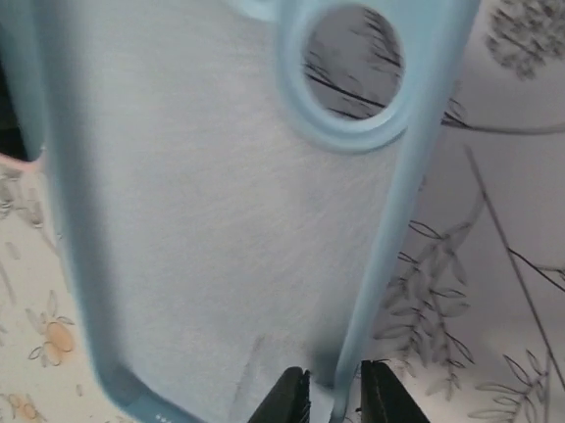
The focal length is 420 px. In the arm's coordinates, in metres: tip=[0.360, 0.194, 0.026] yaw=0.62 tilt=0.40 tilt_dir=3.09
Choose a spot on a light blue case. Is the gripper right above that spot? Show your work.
Light blue case: at (230, 284)
Where the gripper would land: (358, 359)
Error right in the picture: about -0.037 m
Error up in the picture: about 0.018 m
Picture right, in the arm's axes = (cos(yaw), sin(yaw)) = (cos(0.62), sin(0.62)) = (0.814, 0.581)
Picture up, in the arm's axes = (-sin(yaw), cos(yaw)) = (-0.581, 0.814)
Move = error right * picture right + error up * picture up = -0.037 * (0.814, 0.581) + 0.018 * (-0.581, 0.814) = (-0.041, -0.007) m
New position = tip + move = (0.360, 0.194) + (-0.041, -0.007) = (0.319, 0.187) m
Distance to move = sqrt((-0.041)^2 + (-0.007)^2) = 0.042 m
Lined up (within 0.02 m)? 0.042 >= 0.02, so no
